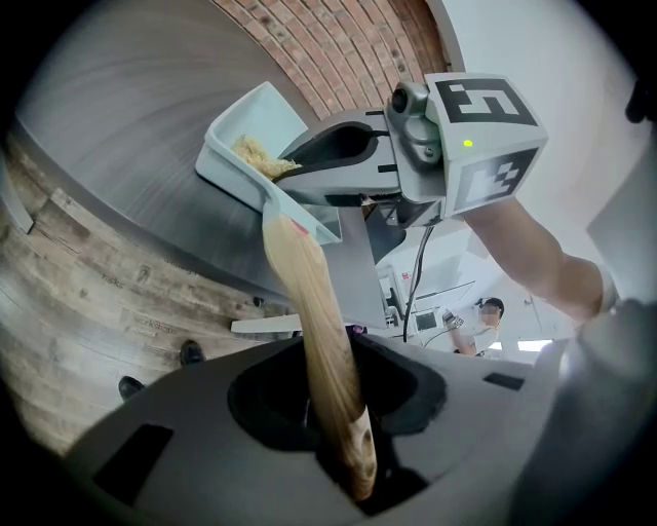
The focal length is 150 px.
Which one is closer to the lens, the point at column 452, row 235 or the point at column 250, row 238, in this image?
point at column 250, row 238
depth of the point at column 229, row 347
Report lengths in inches. A rough figure will do. Just the number.
24
how far away is the point at column 235, row 316 from the camera in this shot
Report lengths in inches. A rough figure will do. Just the number.
28
